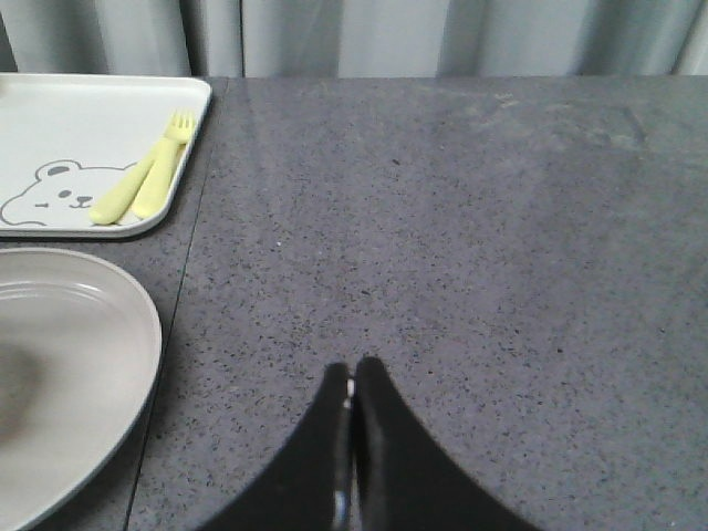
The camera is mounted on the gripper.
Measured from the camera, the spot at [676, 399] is 0.317 m away.
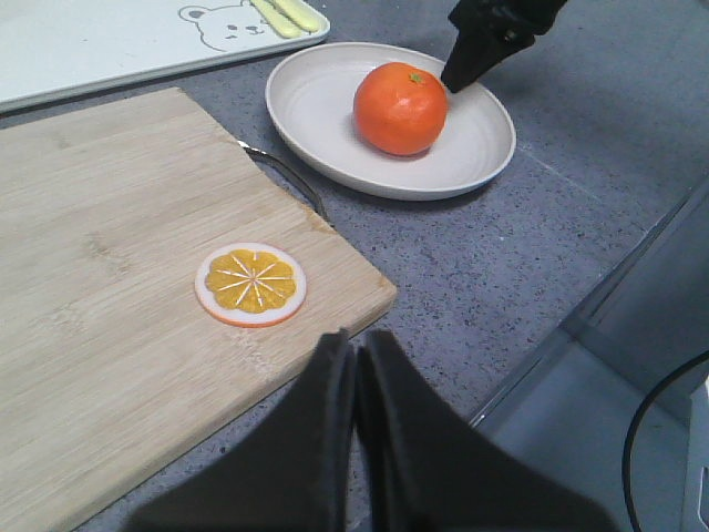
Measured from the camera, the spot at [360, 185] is 0.376 m away.
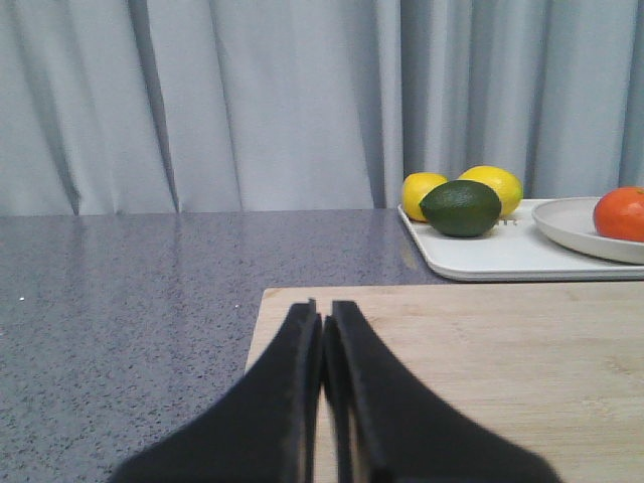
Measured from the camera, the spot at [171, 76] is 0.648 m away.
